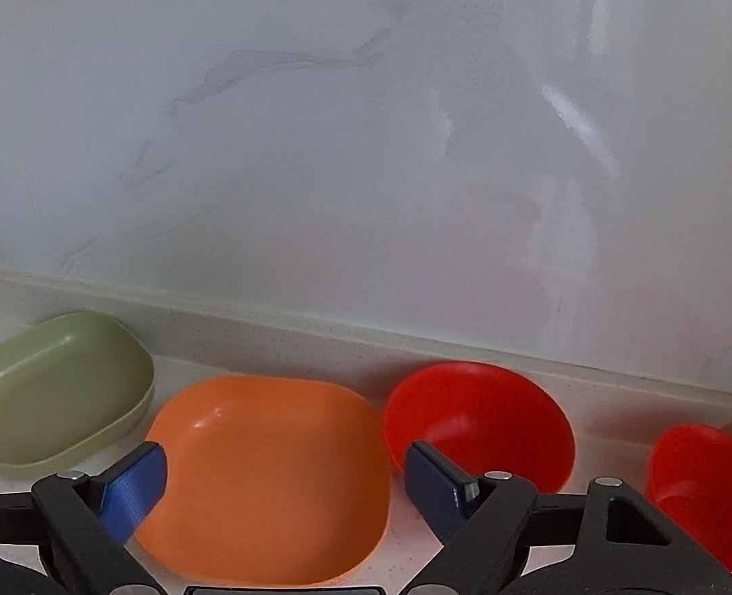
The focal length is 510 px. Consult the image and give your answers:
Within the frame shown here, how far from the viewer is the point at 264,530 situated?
10.49 inches

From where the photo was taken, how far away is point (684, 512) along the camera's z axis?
0.28 m

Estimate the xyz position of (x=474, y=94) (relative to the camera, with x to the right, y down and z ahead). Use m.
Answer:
(0.062, -0.113, 0.261)

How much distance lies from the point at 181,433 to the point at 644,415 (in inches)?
13.36

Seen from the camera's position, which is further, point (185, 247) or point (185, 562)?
point (185, 247)

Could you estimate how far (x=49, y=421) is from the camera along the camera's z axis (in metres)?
0.31

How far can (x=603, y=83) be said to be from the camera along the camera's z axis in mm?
243

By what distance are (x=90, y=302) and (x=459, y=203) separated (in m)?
0.30

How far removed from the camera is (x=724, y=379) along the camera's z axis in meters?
0.33

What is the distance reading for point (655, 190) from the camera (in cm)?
27.1

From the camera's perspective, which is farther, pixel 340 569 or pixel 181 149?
pixel 181 149

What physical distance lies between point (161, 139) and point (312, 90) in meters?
0.11

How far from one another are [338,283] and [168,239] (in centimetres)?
12.8

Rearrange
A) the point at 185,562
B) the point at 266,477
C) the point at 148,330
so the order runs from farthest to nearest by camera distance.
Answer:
the point at 148,330
the point at 266,477
the point at 185,562

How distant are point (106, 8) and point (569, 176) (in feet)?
0.99

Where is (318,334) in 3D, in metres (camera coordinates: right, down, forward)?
(-0.034, 0.026, 0.356)

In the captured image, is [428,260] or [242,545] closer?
[242,545]

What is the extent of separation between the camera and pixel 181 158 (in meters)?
0.31

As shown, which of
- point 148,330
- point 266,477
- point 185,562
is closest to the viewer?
point 185,562

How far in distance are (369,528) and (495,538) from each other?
0.22m

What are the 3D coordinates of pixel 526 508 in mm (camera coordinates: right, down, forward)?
(28, 35, 77)

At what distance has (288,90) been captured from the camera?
27.4 cm

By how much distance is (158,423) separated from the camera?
0.29 metres
